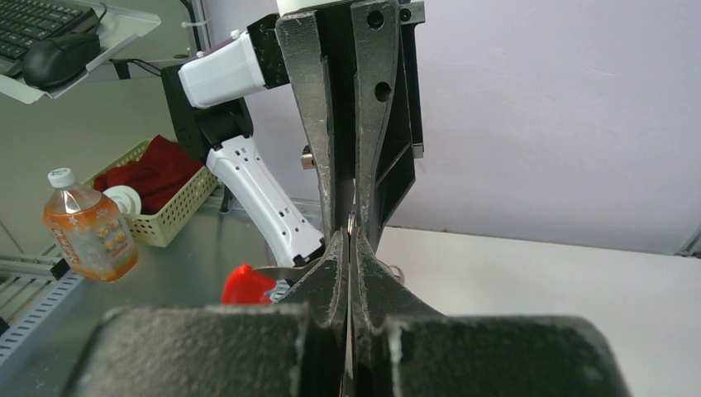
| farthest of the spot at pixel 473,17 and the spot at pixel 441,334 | spot at pixel 473,17 |
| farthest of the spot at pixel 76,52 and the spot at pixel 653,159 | spot at pixel 653,159 |
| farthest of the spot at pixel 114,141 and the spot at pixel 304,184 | spot at pixel 114,141 |
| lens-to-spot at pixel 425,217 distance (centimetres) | 81.2 |
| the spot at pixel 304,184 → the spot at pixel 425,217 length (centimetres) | 28.2 |
